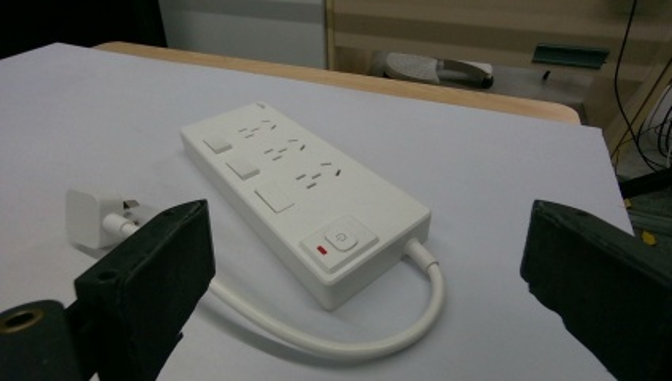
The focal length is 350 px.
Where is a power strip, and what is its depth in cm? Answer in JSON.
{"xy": [332, 218], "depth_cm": 21.0}
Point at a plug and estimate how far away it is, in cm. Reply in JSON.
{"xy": [99, 226], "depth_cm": 21.0}
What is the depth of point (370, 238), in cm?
19.4
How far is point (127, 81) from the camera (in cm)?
45.2
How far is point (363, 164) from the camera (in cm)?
29.6
